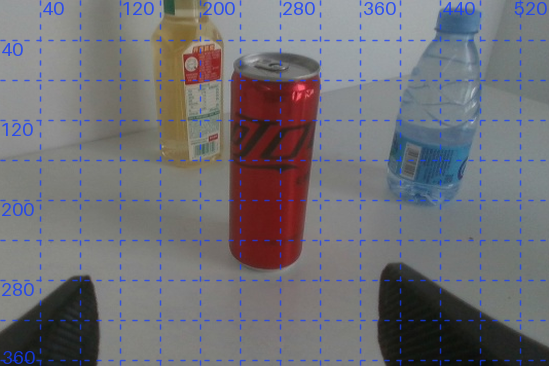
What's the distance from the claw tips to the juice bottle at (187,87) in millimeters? 351 mm.
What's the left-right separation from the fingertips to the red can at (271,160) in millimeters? I'd say 26 mm right.
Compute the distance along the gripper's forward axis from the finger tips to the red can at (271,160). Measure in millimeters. 178 mm ahead.
